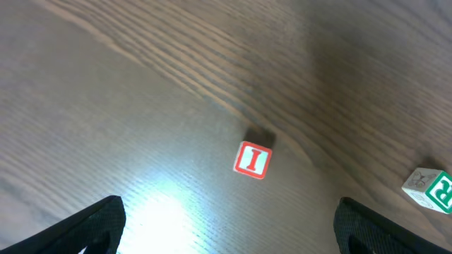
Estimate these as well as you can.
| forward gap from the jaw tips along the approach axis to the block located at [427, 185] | 4 inches |
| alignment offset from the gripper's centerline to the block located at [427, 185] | right 8 inches, then down 3 inches |
